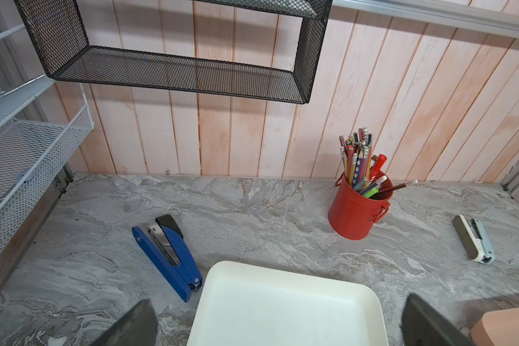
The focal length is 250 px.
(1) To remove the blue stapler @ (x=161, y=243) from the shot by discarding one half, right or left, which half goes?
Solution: left
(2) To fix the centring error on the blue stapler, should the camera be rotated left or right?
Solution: left
